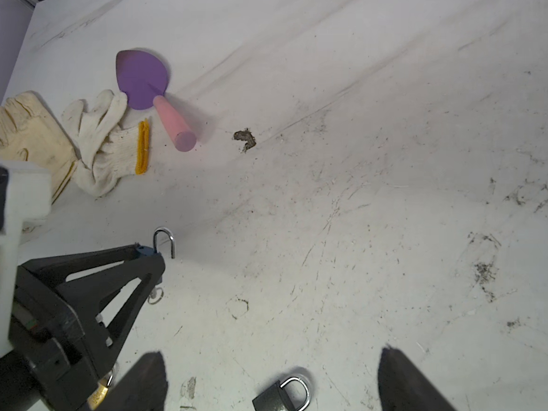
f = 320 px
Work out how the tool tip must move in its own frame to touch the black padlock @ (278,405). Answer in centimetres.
1.1 centimeters right; 18.5 centimeters down; 9.7 centimeters forward

